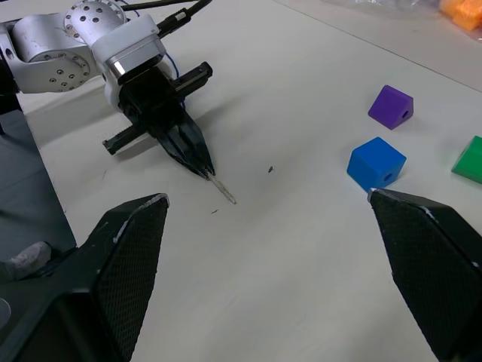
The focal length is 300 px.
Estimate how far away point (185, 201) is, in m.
0.25
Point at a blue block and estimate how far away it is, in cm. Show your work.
Pixel: (376, 164)
Edge pixels: (357, 182), (392, 147)
Size in the image = sqrt((392 - 357)^2 + (182 - 147)^2) = 49 px
True size: about 3.8 cm
Depth = focal length * true size / size in the image = 300 * 3.8 / 49 = 23.3 cm
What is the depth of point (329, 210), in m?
0.23
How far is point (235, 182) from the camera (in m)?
0.26
